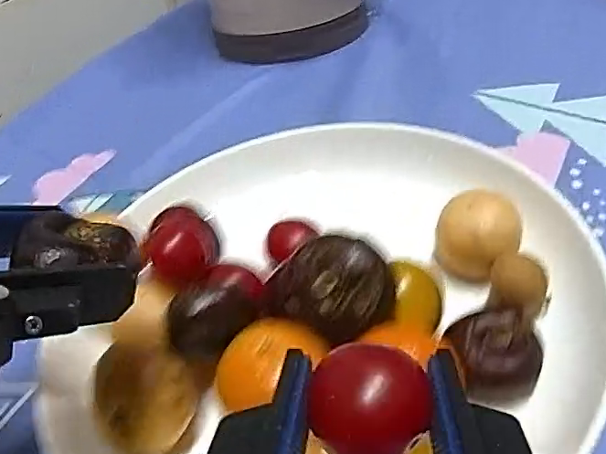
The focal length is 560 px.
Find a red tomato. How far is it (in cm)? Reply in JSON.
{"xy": [366, 392], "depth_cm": 10.9}
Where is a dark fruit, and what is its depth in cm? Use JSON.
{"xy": [336, 284], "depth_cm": 20.2}
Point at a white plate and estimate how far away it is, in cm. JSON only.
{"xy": [377, 182], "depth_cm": 31.8}
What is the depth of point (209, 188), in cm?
31.6
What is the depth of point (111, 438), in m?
0.195
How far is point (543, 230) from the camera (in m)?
0.260
